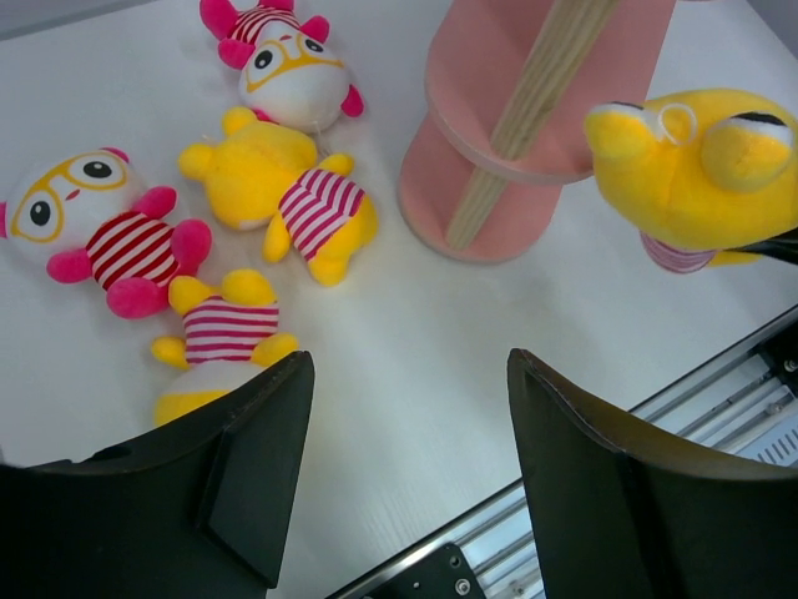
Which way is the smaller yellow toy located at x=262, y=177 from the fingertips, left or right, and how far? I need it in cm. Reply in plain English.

Relative to the jaws, the side-to-side position of the smaller yellow toy located at x=262, y=177 is 14 cm to the left.

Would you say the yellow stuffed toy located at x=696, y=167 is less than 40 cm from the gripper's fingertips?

yep

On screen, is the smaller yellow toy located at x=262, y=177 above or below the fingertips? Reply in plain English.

The smaller yellow toy located at x=262, y=177 appears above the fingertips in the shot.

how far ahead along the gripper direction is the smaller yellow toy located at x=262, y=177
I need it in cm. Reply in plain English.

Projected onto the approach axis, the distance from the fingertips to the smaller yellow toy located at x=262, y=177 comes to 30 cm.

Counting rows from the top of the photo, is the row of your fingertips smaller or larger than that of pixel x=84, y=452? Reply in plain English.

The row number is smaller for the fingertips.

